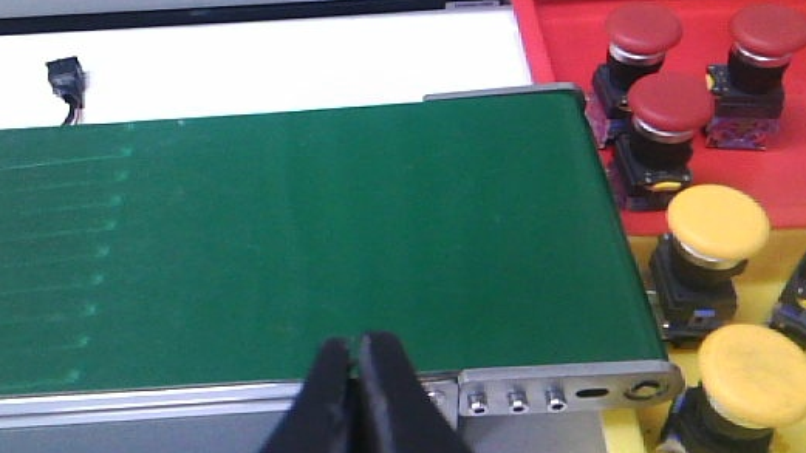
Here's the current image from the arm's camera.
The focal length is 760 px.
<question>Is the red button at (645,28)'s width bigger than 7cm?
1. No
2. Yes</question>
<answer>1.</answer>
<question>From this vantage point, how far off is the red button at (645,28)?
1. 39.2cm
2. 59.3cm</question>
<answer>1.</answer>
